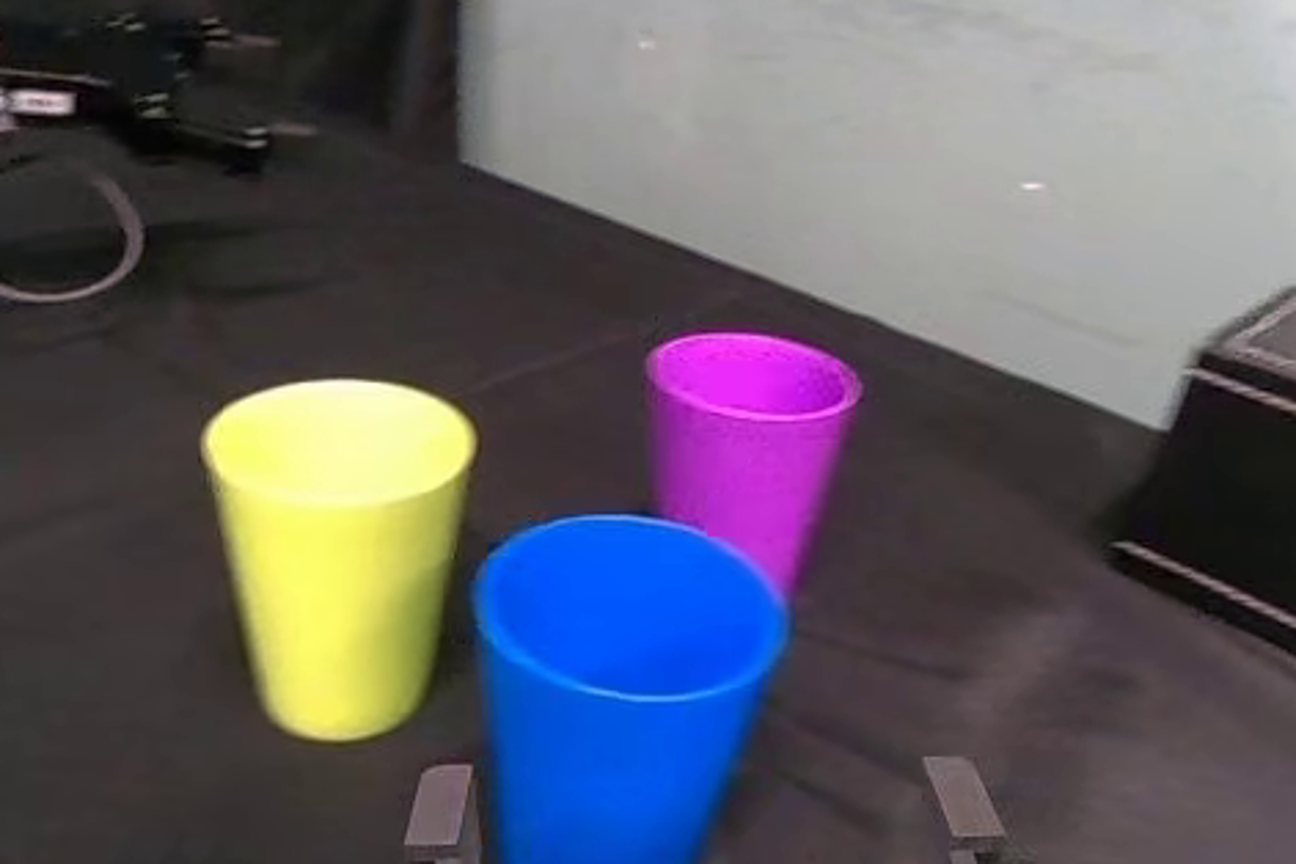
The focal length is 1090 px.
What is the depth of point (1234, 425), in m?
0.372
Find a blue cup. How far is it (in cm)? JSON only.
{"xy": [634, 634], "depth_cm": 26.0}
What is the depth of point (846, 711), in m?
0.325
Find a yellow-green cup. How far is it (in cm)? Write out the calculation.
Location: (334, 474)
Edge pixels: (339, 381), (339, 738)
Apparent size = 738 - 381 = 357 px
Actual size ≈ 9.5 cm
Distance = focal length × actual size / apparent size = 1090 × 9.5 / 357 = 29.0 cm
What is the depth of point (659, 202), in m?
1.046
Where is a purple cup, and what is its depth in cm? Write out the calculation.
Location: (714, 469)
Edge pixels: (650, 420), (830, 481)
Apparent size = √((830 - 650)² + (481 - 420)²) = 190 px
Actual size ≈ 5.8 cm
Distance = focal length × actual size / apparent size = 1090 × 5.8 / 190 = 33.3 cm
